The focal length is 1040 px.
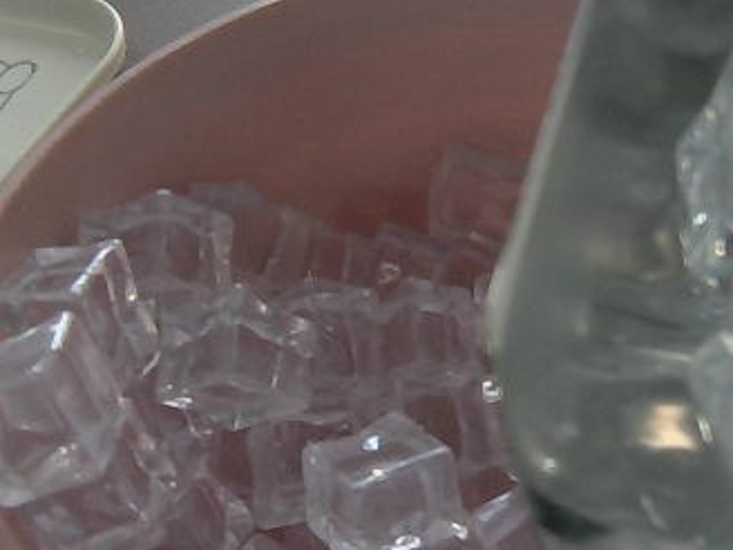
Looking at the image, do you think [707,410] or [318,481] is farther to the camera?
[318,481]

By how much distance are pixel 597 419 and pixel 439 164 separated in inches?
5.23

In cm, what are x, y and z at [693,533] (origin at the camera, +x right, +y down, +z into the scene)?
(4.2, 3.3, 13.1)

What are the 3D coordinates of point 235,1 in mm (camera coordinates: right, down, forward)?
(-50, -105, 408)

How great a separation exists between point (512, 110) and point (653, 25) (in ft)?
0.315

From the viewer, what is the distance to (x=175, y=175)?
0.236 m

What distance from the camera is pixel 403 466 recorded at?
0.693 ft

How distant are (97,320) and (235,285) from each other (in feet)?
0.105

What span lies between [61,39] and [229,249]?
20.7 centimetres

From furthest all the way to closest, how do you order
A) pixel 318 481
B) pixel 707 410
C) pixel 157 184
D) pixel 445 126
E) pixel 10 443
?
pixel 445 126, pixel 157 184, pixel 318 481, pixel 10 443, pixel 707 410

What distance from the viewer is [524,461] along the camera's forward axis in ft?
0.473

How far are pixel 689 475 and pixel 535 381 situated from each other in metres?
0.025

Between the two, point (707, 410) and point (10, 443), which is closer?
point (707, 410)

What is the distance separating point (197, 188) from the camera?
0.786ft

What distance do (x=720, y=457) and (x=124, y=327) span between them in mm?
120

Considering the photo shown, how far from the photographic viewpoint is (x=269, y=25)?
0.790ft

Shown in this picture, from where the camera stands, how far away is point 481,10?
24.8 cm

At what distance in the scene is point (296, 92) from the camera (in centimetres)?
24.9

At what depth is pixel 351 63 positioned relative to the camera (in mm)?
251

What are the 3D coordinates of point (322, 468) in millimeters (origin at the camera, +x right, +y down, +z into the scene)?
(-8, 38, 207)

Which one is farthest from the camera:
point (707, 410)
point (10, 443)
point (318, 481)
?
point (318, 481)

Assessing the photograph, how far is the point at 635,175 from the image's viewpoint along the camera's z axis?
161mm

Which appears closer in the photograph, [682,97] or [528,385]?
[528,385]
